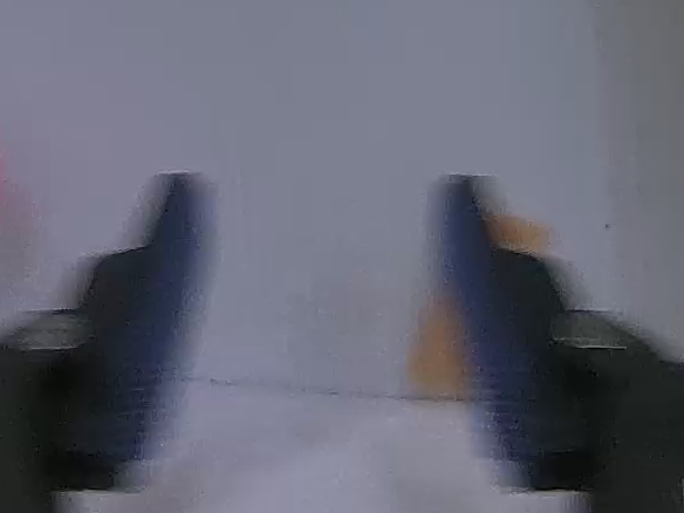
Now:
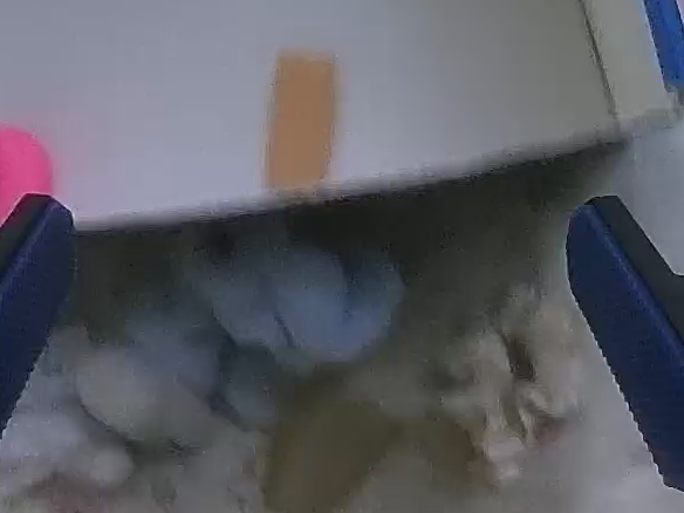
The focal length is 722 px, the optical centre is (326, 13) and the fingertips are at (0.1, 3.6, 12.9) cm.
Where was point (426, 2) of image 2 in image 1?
[674, 152]
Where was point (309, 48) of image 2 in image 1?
[501, 192]
